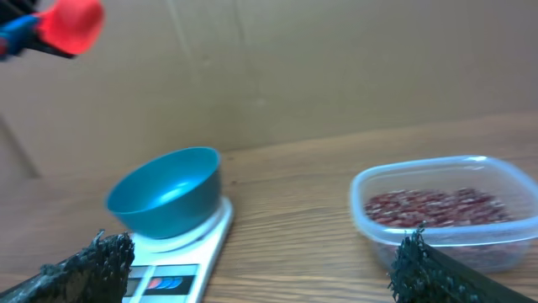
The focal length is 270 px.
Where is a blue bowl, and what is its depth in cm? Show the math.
Location: (154, 213)
Endpoints: (120, 220), (218, 171)
Size in pixels = √((218 - 120)² + (220 - 171)²) = 110 px
Physical size ≈ 13.2 cm
Distance from the camera = focal length × physical size / size in pixels = 270 × 13.2 / 110 = 32.4 cm
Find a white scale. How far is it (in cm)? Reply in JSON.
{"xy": [172, 265], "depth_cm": 34.0}
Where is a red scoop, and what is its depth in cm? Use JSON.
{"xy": [70, 26], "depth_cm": 24.7}
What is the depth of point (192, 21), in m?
0.560
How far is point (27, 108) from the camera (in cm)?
76.3
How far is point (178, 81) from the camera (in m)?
0.629
